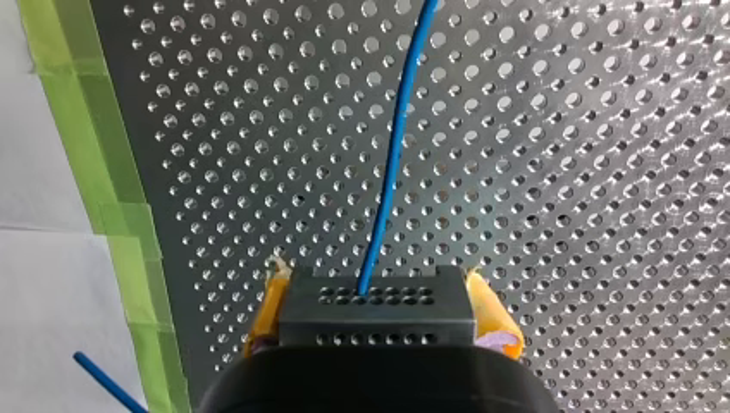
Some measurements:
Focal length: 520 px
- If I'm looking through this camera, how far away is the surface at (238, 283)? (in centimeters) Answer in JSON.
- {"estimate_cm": 40.3}
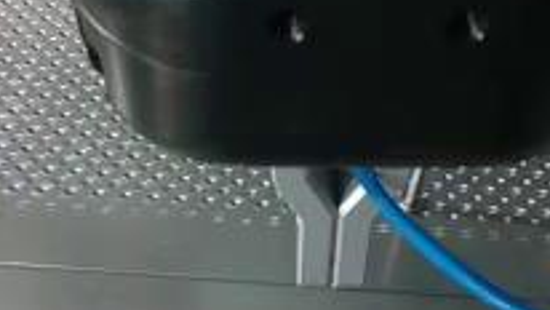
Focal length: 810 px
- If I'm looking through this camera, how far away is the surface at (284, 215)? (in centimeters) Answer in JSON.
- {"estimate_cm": 58.5}
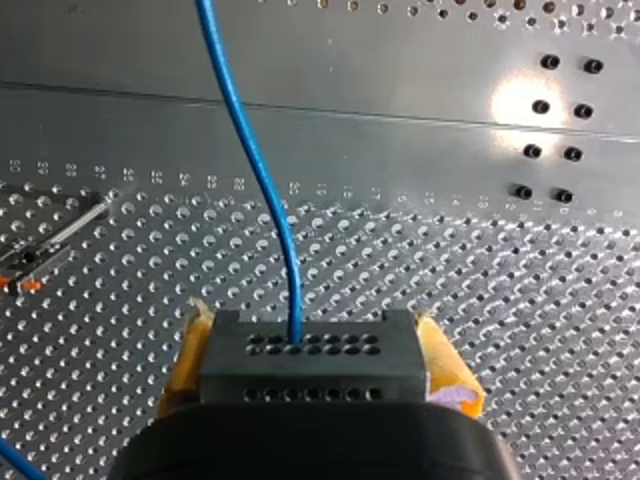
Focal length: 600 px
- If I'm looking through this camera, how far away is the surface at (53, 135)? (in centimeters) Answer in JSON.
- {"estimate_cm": 42.2}
